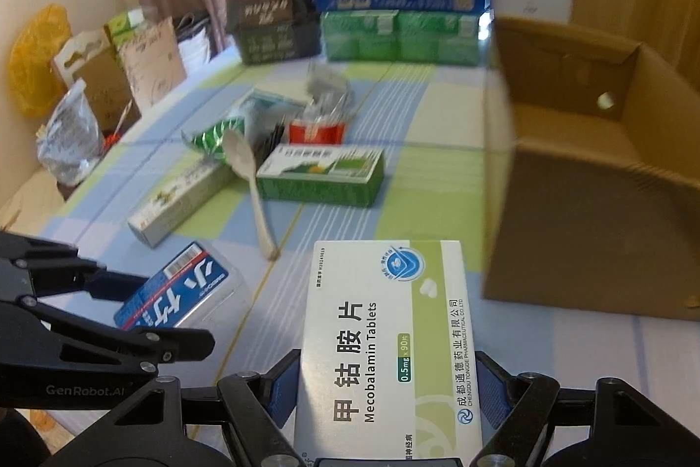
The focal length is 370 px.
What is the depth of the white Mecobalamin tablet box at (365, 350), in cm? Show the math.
True span ~ 6.2 cm
Edge pixels: (302, 350), (474, 350)
Apparent span = 474 - 302 = 172 px
Depth = focal length * true span / apparent span = 370 * 6.2 / 172 = 13.3 cm
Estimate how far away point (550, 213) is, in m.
0.187
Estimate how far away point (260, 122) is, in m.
0.383
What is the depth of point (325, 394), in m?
0.121
